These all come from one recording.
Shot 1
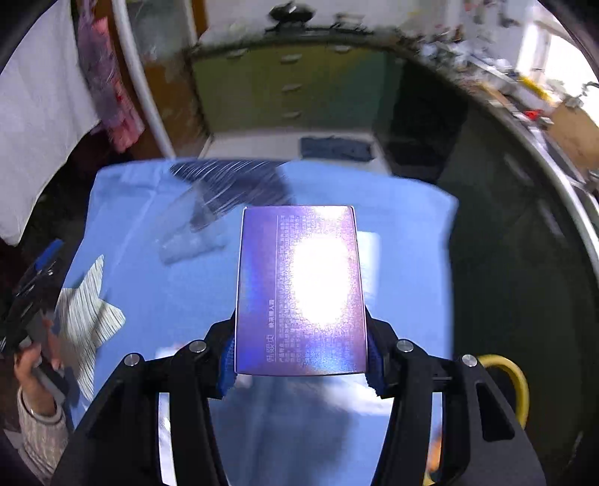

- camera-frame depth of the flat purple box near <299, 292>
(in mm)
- 87 mm.
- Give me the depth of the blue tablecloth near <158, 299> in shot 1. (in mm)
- 233 mm.
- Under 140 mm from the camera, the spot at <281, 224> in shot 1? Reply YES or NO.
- YES.
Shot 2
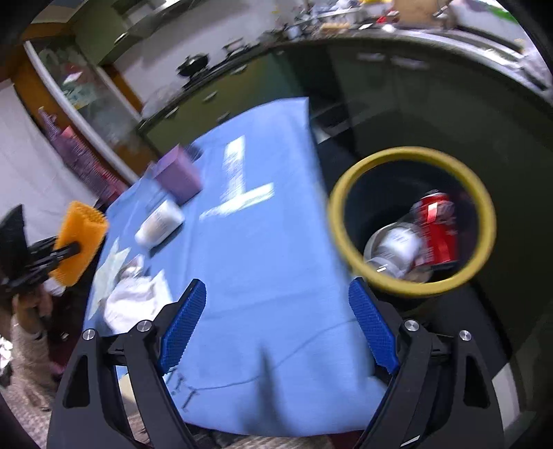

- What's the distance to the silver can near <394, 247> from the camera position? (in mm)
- 286 mm.
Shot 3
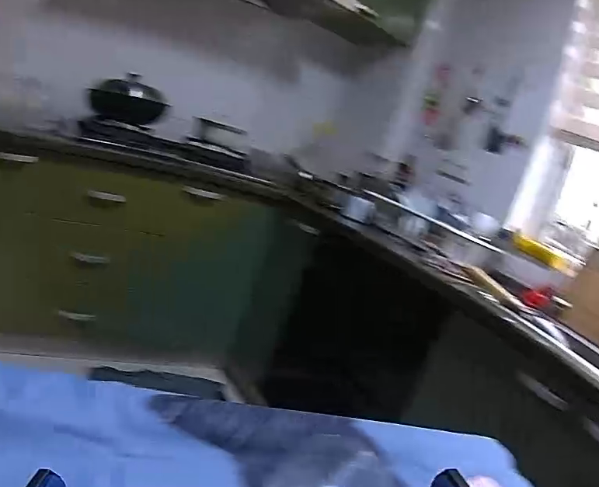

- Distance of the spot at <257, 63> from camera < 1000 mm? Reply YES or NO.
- NO.
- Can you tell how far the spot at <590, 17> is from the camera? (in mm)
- 1506 mm.
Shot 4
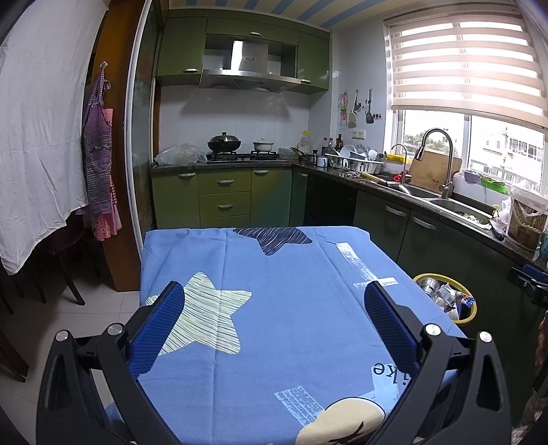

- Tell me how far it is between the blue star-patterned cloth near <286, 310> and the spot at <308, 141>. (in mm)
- 2401 mm.
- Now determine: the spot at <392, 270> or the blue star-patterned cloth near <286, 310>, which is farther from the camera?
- The spot at <392, 270>.
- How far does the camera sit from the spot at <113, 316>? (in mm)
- 1041 mm.
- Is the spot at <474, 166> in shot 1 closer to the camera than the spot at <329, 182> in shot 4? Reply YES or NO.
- YES.
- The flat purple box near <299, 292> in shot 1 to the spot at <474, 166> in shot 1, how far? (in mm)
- 819 mm.
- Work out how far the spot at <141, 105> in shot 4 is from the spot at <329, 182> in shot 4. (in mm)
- 1505 mm.
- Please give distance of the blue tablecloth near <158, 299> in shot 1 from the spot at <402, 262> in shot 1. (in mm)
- 288 mm.
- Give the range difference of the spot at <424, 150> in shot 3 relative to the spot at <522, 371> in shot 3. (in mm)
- 1122 mm.
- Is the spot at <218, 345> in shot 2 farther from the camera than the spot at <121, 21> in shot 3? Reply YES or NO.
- NO.
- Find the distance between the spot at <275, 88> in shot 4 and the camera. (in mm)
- 2023 mm.
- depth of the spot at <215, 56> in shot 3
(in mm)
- 2026 mm.
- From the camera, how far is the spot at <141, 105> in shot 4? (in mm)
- 1211 mm.
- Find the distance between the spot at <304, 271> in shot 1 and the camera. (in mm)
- 91 mm.
